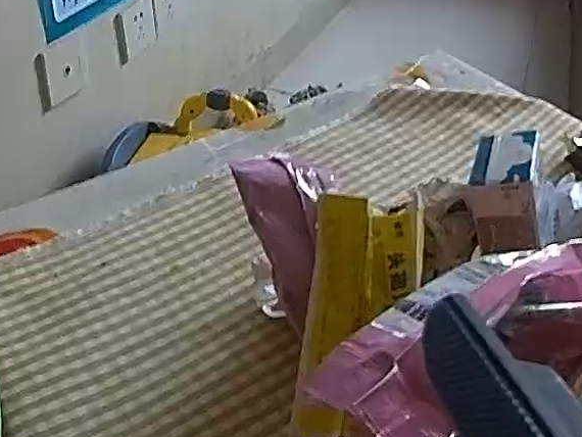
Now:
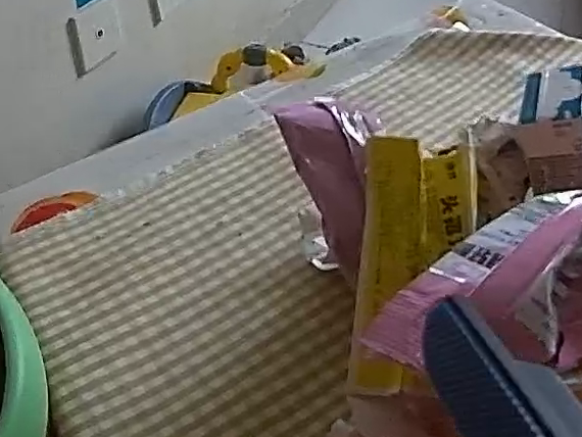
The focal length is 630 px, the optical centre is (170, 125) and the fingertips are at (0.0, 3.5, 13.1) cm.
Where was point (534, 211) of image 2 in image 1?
[475, 272]
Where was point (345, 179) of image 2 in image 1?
[296, 232]
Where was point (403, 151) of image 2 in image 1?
[353, 209]
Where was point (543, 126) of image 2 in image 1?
[492, 188]
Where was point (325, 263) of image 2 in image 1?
[274, 311]
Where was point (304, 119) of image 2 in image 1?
[259, 175]
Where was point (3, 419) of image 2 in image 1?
out of view
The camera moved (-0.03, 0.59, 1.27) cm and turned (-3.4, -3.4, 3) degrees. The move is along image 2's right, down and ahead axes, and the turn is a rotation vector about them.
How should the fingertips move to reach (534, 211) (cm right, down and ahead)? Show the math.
Same point in image 1: (475, 272)
Lens distortion: too large to triangulate
Depth: about 20.5 cm
Right of the camera: about 13.6 cm
Down from the camera: about 3.2 cm
From the fingertips = (right, down, depth) - fingertips = (13.6, 3.2, 20.5) - (0.0, 3.5, 13.1) = (13.6, -0.3, 7.4) cm
Would closing now pinch that exact spot? no
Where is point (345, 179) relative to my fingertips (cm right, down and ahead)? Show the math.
Same point in image 1: (296, 232)
Lens distortion: small
Corrected for the turn = (296, 232) rotated by (3.4, 3.4, -3) degrees = (339, 187)
Disparity in y = 187 - 179 = 8 px, too small to triangulate
Depth: about 27.3 cm
Right of the camera: about 7.8 cm
Down from the camera: about 2.4 cm
From the fingertips = (right, down, depth) - fingertips = (7.8, 2.4, 27.3) - (0.0, 3.5, 13.1) = (7.8, -1.1, 14.2) cm
Would closing now pinch that exact spot? no
